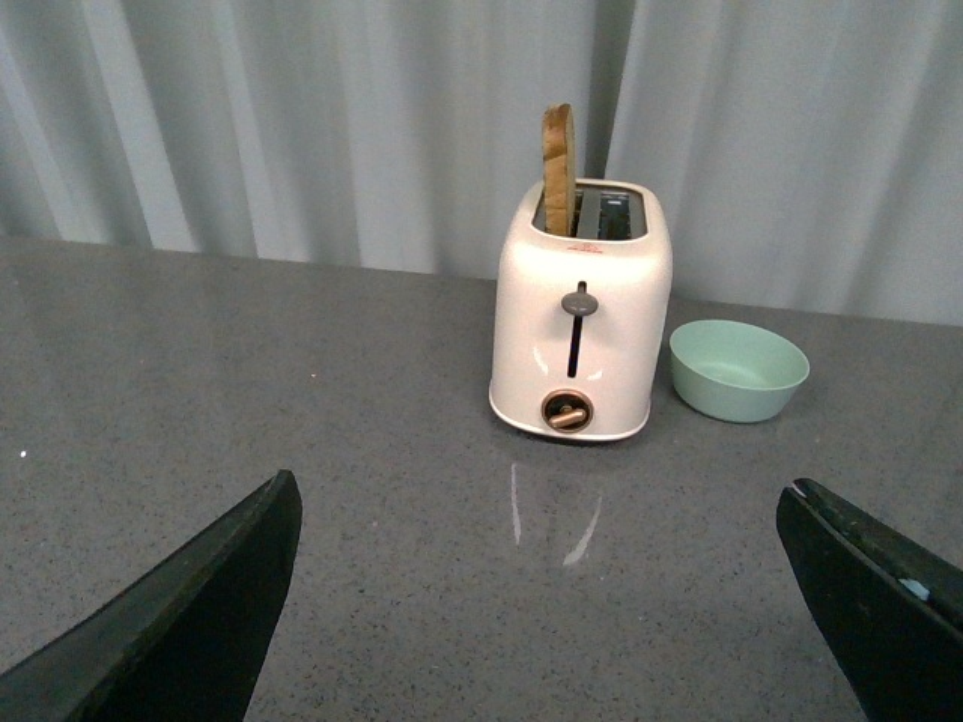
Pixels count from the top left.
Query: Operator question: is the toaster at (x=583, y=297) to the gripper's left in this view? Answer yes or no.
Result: no
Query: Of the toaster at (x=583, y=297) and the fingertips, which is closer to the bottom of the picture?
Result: the fingertips
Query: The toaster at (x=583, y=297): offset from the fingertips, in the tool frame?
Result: right: 5.8 centimeters; down: 8.5 centimeters; forward: 28.5 centimeters
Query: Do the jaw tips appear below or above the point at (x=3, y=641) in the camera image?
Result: above
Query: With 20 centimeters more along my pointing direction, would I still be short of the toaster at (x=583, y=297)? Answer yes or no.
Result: yes
